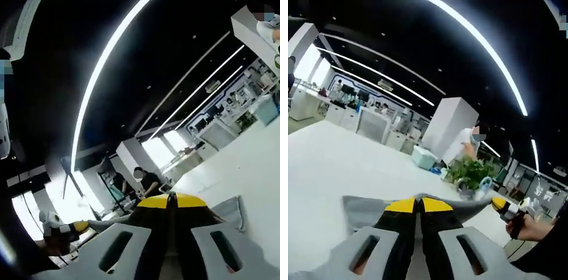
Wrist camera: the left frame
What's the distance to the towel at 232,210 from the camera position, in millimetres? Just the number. 231
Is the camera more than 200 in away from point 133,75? no
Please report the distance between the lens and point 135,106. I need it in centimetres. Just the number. 362.3
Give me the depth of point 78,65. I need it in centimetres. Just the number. 172.1
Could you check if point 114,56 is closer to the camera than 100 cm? no
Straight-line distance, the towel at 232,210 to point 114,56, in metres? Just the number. 2.494
